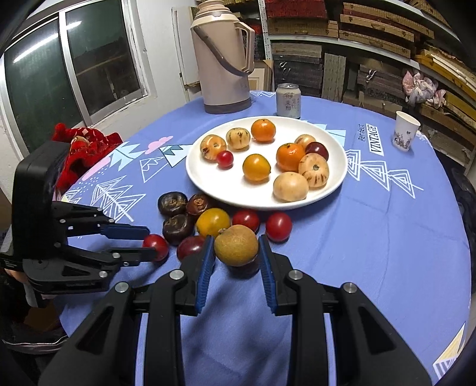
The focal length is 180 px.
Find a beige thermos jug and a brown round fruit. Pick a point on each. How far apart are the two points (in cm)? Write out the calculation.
Beige thermos jug: at (222, 56), depth ≈ 37.9 cm
Brown round fruit: at (236, 248), depth ≈ 10.9 cm
Gap in the image plane ≈ 40.0 cm
Depth gap = 37.9 - 10.9 = 27.0 cm
Total distance = √(gap in the image plane² + depth gap²) = √(40.0² + 27.0²) = 48.3 cm
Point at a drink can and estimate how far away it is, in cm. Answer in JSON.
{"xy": [288, 100], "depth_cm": 39.4}
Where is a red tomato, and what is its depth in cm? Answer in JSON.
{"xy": [156, 245], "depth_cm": 18.4}
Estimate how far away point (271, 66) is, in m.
1.143
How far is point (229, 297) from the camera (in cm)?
16.1
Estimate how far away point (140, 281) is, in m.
0.178
